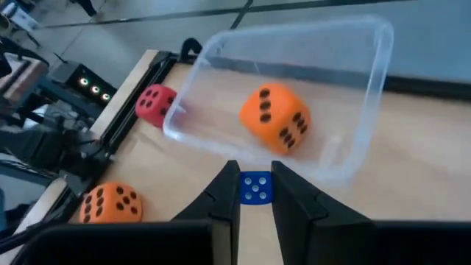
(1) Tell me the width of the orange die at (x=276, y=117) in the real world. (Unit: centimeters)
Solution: 10.9
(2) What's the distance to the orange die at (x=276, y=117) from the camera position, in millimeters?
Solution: 338
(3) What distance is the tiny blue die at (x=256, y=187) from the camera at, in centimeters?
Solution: 9.7
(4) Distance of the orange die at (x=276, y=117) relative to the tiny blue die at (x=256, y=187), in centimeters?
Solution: 25.0
